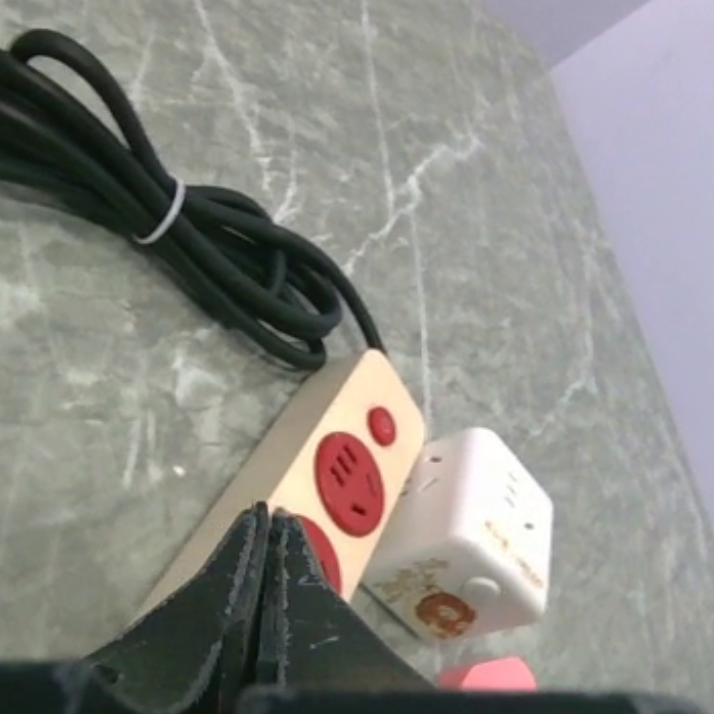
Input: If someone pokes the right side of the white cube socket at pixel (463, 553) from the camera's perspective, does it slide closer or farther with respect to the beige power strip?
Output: closer
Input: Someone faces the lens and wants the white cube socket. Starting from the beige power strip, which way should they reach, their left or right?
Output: left
